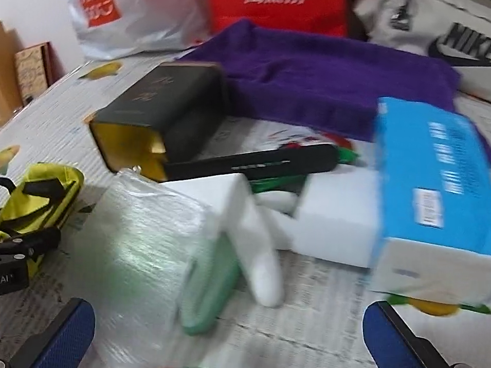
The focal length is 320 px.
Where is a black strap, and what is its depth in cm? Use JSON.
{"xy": [259, 165], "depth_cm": 22.0}
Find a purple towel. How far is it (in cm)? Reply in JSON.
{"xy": [326, 83], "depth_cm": 36.4}
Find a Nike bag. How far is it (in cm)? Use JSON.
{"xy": [459, 36], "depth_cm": 30.5}
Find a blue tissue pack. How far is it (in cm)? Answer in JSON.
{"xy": [439, 190], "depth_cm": 15.7}
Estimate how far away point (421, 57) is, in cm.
35.0
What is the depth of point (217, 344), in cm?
17.3
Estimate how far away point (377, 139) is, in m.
0.24
